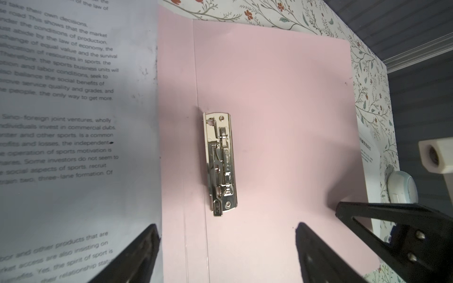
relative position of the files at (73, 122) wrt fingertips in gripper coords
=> left: 4.5 inches; up: 1.8 inches; forward: 2.1 inches
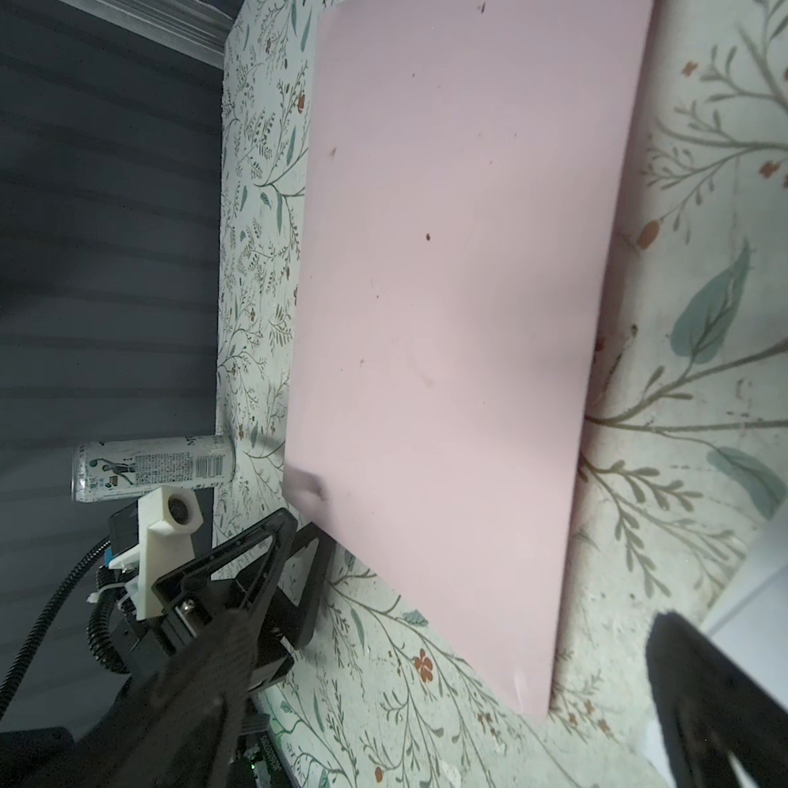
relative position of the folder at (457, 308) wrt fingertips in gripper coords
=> right: 0.2 inches; up: 1.0 inches; forward: 5.1 inches
